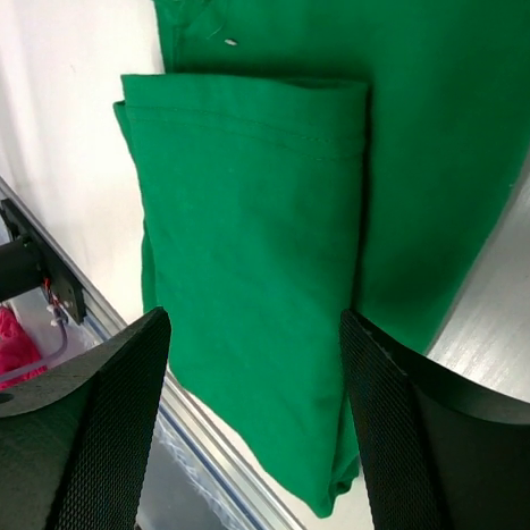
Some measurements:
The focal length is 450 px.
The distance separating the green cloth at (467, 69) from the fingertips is 94mm.
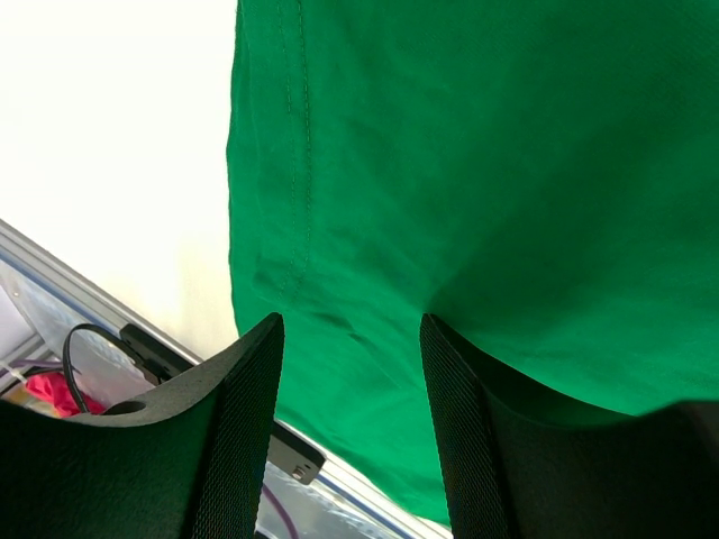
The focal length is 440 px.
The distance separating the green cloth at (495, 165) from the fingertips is 70mm.
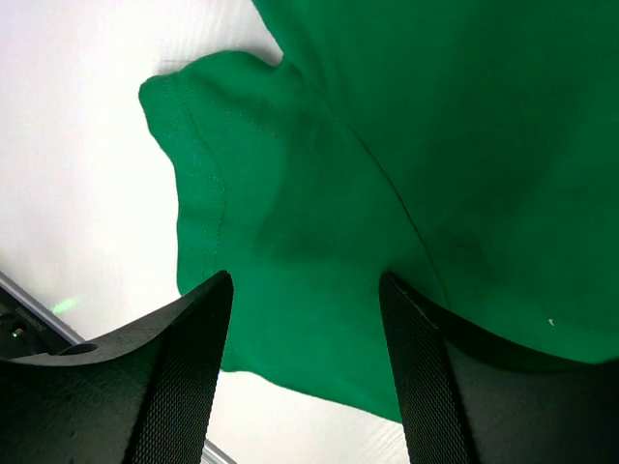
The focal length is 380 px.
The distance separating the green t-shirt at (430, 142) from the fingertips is 69mm.
